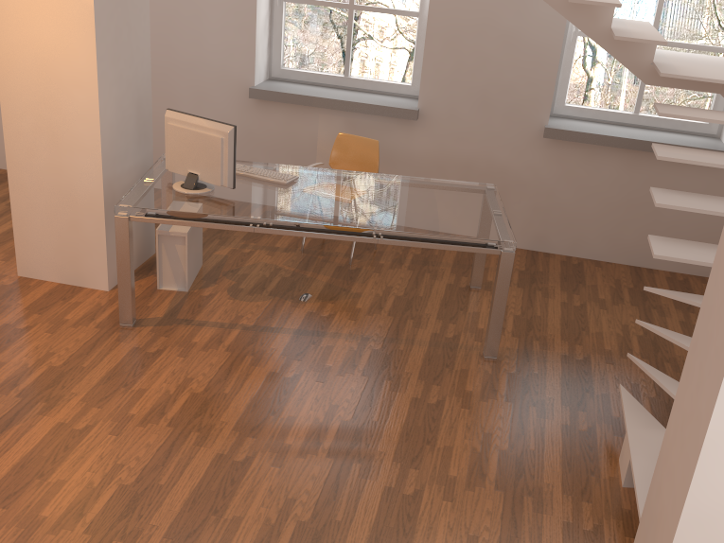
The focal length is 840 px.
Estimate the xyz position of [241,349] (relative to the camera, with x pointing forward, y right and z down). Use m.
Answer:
(4.82, -0.69, 0.45)

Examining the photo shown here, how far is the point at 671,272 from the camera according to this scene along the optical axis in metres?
6.49

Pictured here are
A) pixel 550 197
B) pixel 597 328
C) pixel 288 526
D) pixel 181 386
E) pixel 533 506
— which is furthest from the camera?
pixel 550 197

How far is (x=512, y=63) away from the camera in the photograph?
619 cm

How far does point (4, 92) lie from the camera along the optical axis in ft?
16.4

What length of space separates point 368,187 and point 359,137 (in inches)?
37.3

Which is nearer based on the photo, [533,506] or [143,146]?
[533,506]

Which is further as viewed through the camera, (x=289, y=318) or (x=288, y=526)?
(x=289, y=318)

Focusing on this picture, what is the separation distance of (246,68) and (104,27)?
1.88 m

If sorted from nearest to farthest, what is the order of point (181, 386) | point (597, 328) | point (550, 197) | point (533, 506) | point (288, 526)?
point (288, 526)
point (533, 506)
point (181, 386)
point (597, 328)
point (550, 197)

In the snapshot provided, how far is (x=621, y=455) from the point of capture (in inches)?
160

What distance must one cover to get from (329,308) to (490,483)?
1.91 meters

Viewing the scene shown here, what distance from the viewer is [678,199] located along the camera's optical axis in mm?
4448

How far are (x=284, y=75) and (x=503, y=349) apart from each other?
10.3 ft

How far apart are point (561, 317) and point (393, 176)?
147cm

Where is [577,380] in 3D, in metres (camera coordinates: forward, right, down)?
(4.81, 1.25, 0.63)

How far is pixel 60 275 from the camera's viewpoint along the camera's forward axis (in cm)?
541

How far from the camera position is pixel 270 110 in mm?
6716

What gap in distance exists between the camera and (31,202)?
5.25 meters

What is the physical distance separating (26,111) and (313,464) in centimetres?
279

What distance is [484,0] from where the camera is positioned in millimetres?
6076

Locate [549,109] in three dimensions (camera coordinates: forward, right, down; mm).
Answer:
(6258, 1391, -1203)
